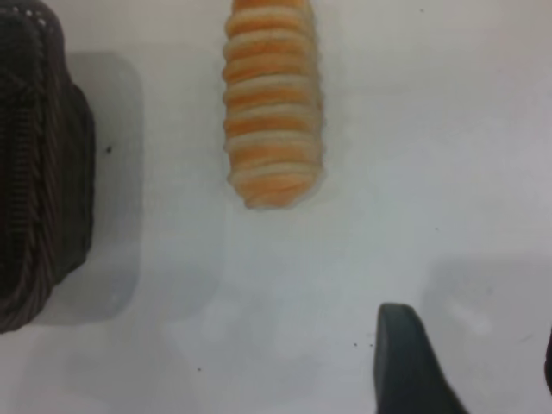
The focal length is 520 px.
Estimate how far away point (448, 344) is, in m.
0.314
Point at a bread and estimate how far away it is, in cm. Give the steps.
Location: (272, 124)
Endpoints: (226, 104), (320, 101)
Apparent size = sqrt((320 - 226)^2 + (104 - 101)^2) = 94 px
Actual size: about 6.1 cm
Depth = focal length * actual size / apparent size = 520 * 6.1 / 94 = 33.7 cm
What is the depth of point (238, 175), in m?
0.329
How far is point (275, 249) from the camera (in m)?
0.347
